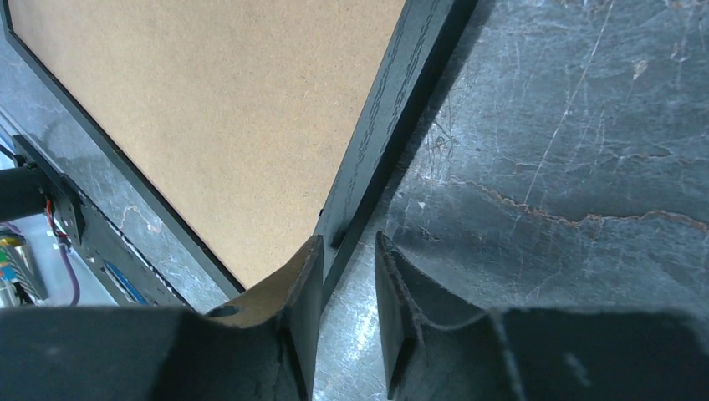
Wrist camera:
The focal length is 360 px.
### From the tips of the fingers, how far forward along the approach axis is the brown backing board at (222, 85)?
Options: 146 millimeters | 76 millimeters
76 millimeters

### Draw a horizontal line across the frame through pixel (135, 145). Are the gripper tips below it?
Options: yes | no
yes

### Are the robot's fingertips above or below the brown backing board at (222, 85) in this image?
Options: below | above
below

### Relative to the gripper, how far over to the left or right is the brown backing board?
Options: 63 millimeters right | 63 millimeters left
63 millimeters left

